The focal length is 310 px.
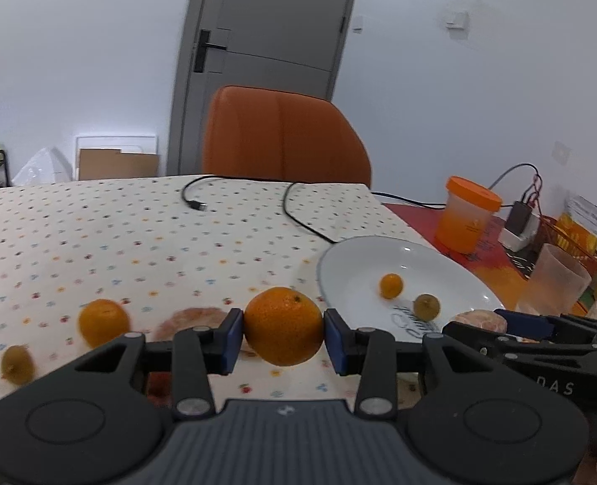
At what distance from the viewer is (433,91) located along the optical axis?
39.98 inches

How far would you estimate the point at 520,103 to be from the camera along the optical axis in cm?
68.6

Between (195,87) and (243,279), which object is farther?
(195,87)

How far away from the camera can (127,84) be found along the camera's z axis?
1.257 metres

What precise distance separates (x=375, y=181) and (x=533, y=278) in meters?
1.124

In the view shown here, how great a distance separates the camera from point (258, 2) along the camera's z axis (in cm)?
126.0

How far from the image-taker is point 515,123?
71.8 centimetres

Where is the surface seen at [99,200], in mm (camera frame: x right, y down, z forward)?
(-272, -58, 362)

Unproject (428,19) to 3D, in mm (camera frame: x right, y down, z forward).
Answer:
(539, -904, 946)

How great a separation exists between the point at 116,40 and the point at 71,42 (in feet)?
0.832

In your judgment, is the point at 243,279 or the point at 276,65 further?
the point at 276,65

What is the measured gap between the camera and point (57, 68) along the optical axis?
1.033 meters

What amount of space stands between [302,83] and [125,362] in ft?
5.847

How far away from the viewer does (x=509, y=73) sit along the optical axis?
2.287 ft

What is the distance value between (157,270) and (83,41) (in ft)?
5.175

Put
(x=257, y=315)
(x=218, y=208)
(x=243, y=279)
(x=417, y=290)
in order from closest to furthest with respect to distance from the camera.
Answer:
1. (x=257, y=315)
2. (x=243, y=279)
3. (x=417, y=290)
4. (x=218, y=208)

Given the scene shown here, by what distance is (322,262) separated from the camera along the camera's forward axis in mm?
277

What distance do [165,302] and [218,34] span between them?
1547 mm

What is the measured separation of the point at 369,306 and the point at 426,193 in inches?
37.64

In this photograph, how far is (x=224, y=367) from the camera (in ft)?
0.325

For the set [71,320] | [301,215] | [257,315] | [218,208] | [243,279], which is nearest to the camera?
[257,315]

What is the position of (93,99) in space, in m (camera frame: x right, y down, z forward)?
(-1.040, -0.733, 1.214)

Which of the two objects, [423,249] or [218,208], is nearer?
[423,249]
